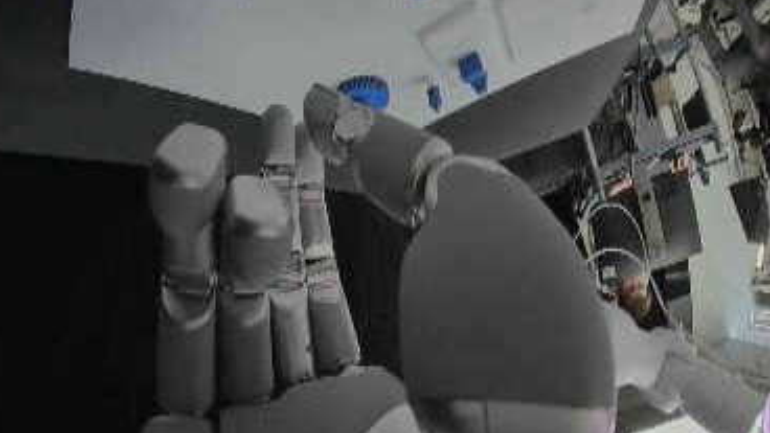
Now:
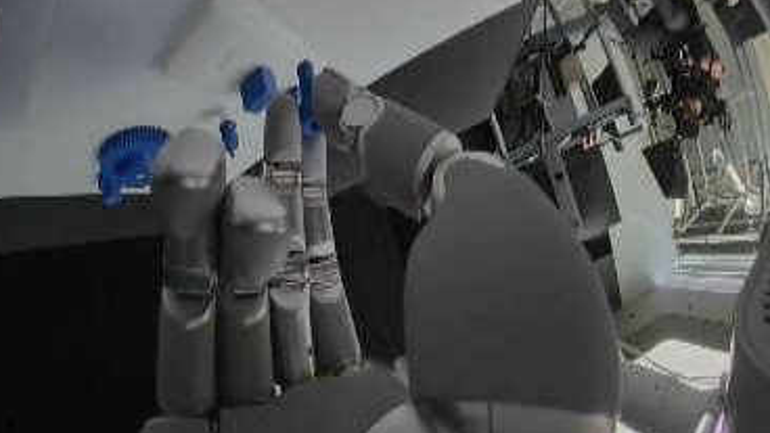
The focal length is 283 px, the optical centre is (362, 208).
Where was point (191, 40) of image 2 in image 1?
[448, 27]
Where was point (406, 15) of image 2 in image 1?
[562, 37]
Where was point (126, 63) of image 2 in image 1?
[404, 29]
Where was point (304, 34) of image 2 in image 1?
[504, 39]
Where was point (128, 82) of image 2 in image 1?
[395, 42]
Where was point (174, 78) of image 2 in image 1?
[421, 49]
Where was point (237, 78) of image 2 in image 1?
[455, 59]
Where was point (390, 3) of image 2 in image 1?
[556, 27]
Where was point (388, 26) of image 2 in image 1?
[549, 42]
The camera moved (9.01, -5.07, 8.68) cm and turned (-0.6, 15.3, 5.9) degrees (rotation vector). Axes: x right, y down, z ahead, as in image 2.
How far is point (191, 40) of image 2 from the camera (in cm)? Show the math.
In image 1: (448, 27)
Lens distortion: too large to triangulate
Depth by eye ~ 12.2 cm
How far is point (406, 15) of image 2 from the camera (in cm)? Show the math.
In image 1: (562, 37)
Lens distortion: too large to triangulate
Depth by eye ~ 18.1 cm
